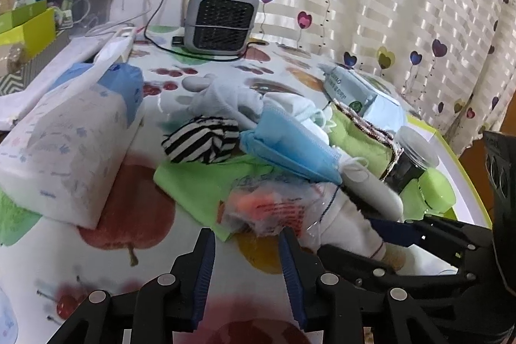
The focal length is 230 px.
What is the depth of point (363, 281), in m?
0.11
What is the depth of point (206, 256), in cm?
9.7
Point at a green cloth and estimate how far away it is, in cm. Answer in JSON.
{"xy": [346, 136], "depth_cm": 25.0}
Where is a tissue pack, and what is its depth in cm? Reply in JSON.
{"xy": [59, 162], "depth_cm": 10.1}
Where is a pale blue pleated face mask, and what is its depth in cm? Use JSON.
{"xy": [280, 141], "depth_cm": 15.4}
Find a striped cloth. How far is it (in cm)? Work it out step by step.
Location: (207, 140)
Opposite edges: (200, 117), (200, 161)
Apparent size = 161 - 117 = 44 px
Real size ≈ 3.4 cm
Depth = focal length × real size / apparent size = 230 × 3.4 / 44 = 17.8 cm
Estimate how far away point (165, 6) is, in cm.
48.8
